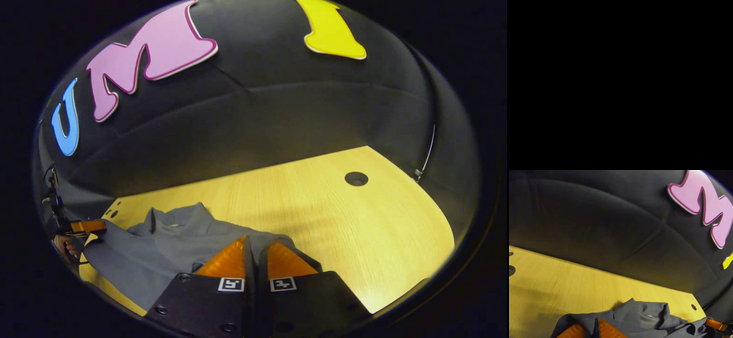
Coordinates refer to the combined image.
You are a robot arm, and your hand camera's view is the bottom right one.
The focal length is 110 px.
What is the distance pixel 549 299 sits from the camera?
175 millimetres

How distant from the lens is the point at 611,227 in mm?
242

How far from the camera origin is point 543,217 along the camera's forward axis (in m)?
0.19

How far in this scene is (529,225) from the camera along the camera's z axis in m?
0.19

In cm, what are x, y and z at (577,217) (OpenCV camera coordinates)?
(-8.6, -9.2, 21.2)

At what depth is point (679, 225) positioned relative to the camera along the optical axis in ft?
0.82

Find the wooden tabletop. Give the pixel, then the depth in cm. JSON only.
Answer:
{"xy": [516, 296], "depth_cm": 13.2}

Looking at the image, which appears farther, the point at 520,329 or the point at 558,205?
the point at 558,205

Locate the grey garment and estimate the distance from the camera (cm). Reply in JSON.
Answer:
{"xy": [648, 323], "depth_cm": 24.6}

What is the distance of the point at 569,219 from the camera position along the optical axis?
0.21 meters

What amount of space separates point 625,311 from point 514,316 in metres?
0.25

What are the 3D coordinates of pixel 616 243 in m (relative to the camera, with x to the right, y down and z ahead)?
(-0.011, -0.030, 0.272)

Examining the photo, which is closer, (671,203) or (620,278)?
(671,203)

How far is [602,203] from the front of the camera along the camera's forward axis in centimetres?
20.2

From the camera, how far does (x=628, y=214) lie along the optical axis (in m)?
0.23

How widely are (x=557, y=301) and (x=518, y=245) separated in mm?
241

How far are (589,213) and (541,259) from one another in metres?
0.21

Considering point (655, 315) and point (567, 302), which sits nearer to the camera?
point (567, 302)

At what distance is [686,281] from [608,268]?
1.209 feet
